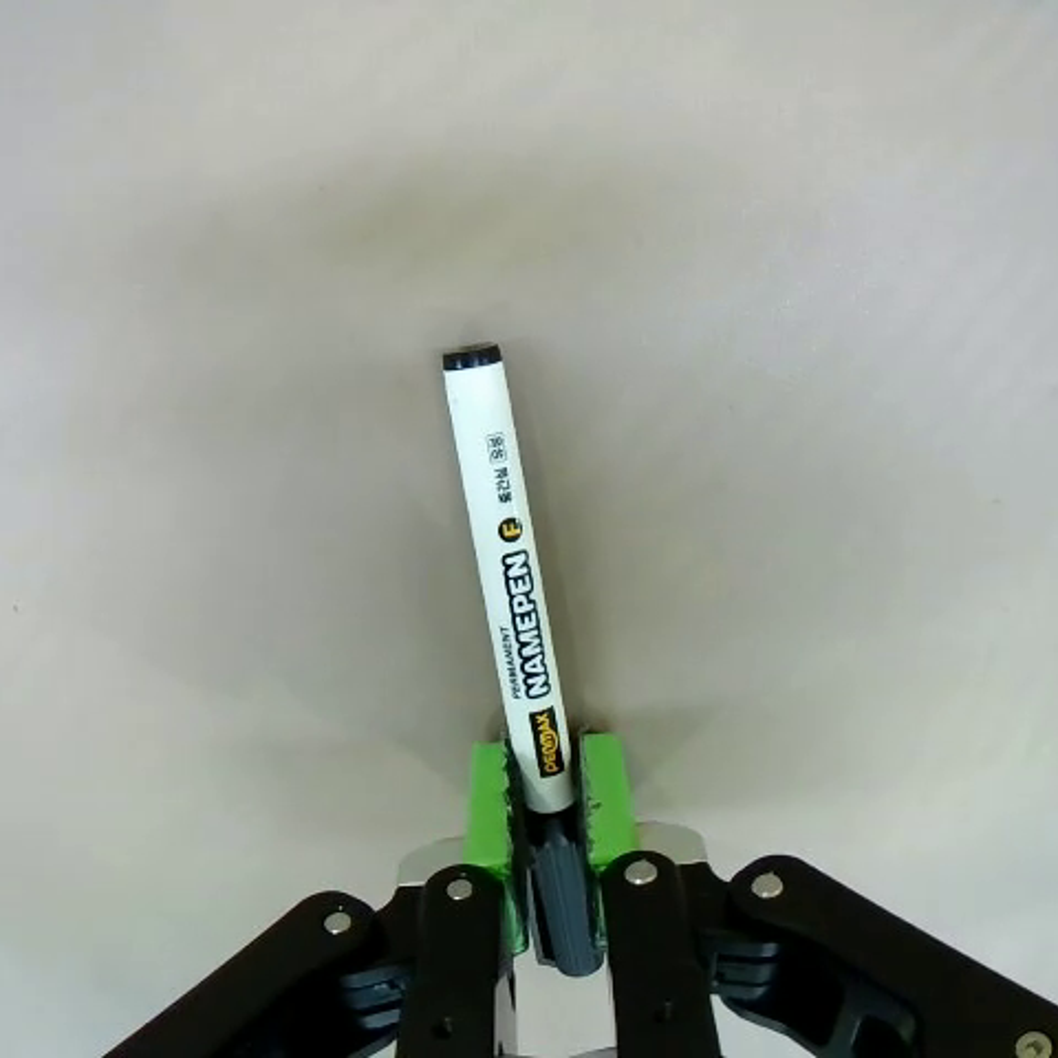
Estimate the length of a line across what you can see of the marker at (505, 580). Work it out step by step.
True span ≈ 1.1 cm
Edges: (481, 585), (541, 574)
Span in pixels = √((541 − 481)² + (585 − 574)²) = 61 px
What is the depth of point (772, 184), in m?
0.119
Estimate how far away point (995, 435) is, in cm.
13.1
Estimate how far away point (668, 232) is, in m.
0.123
